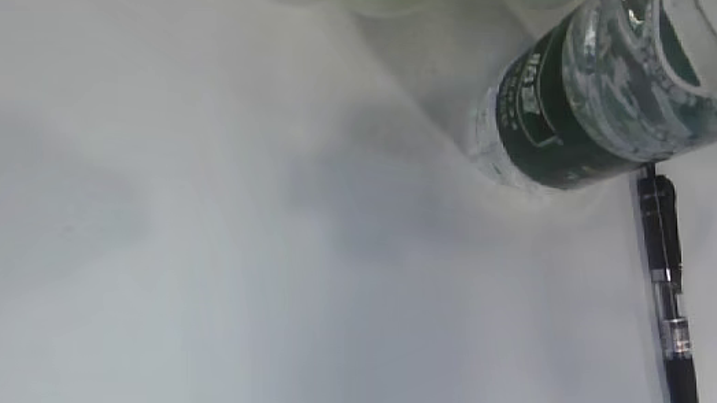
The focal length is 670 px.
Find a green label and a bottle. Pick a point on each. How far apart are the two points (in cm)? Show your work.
Green label: pixel (544, 139), depth ≈ 24.2 cm
Bottle: pixel (654, 73), depth ≈ 18.5 cm
Gap in the image plane ≈ 1.5 cm
Depth gap = 24.2 − 18.5 = 5.7 cm
Total distance = √(gap in the image plane² + depth gap²) = √(1.5² + 5.7²) = 5.9 cm
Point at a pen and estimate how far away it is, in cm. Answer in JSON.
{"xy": [657, 193], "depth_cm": 30.7}
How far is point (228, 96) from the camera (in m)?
0.272
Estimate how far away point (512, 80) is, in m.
0.259
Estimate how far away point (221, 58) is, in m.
0.272
